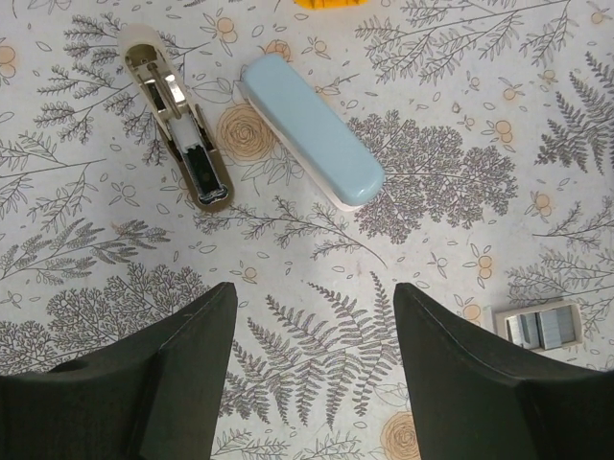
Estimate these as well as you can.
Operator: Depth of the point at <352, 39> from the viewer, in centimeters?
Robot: Somewhere near 27.9 cm.
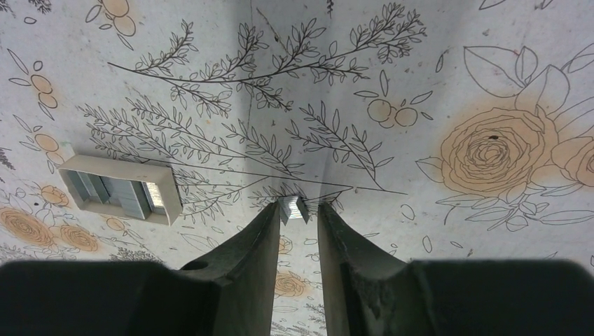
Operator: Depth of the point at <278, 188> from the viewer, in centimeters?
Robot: Somewhere near 14.9 cm.
